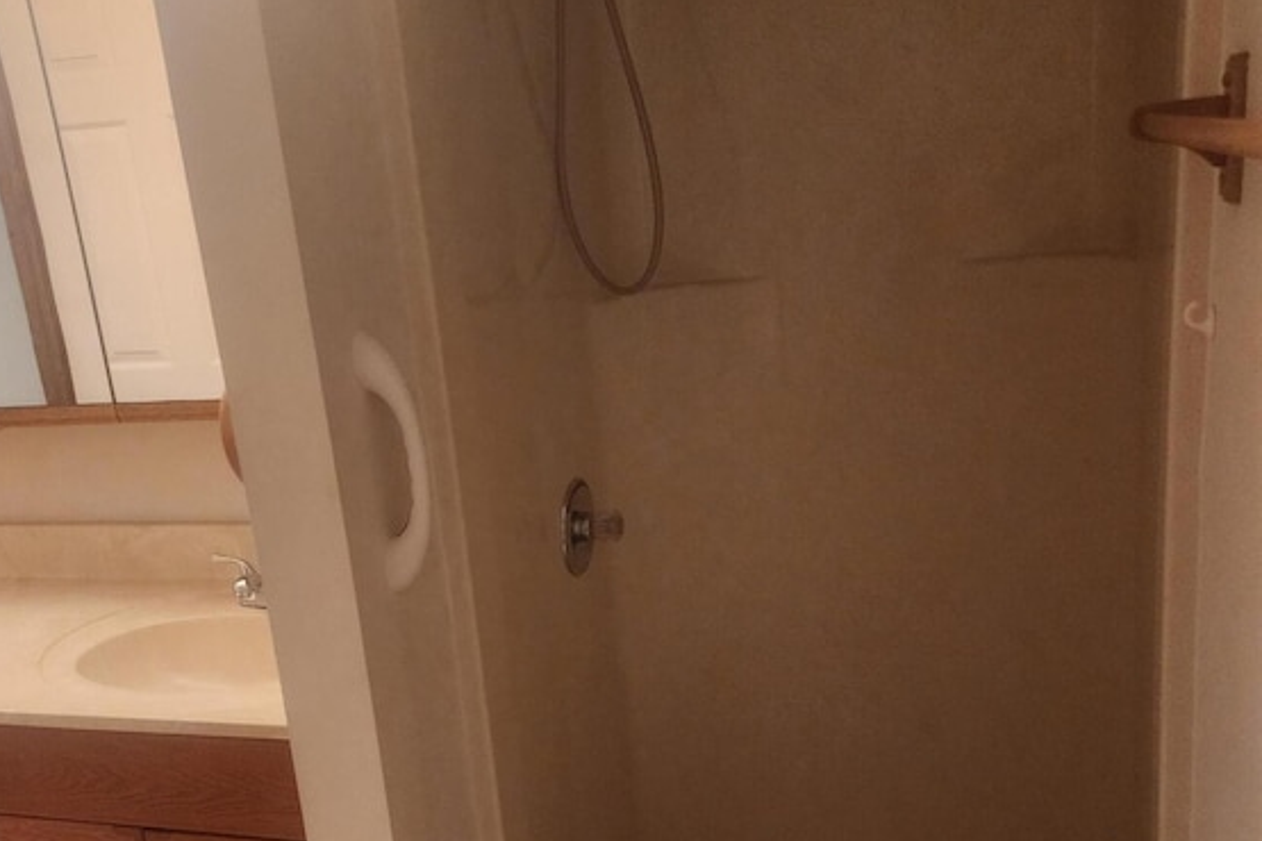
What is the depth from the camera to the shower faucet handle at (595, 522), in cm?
186.9
